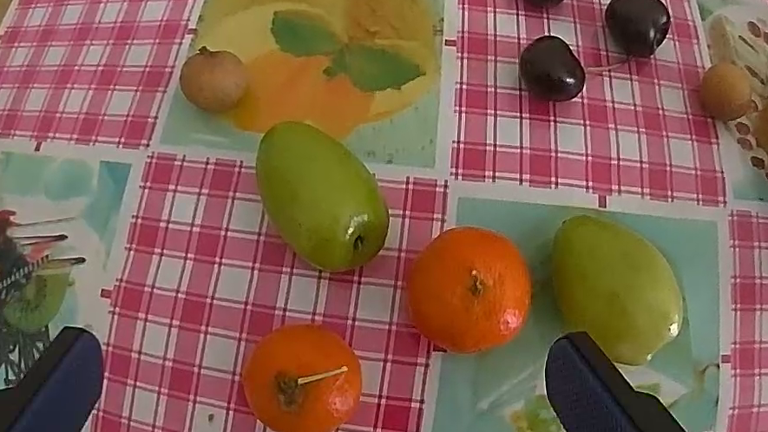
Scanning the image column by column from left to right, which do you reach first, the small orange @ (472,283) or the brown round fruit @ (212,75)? the brown round fruit
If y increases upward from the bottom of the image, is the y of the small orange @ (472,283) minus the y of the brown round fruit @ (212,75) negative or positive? negative
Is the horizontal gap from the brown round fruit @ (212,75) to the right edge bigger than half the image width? yes
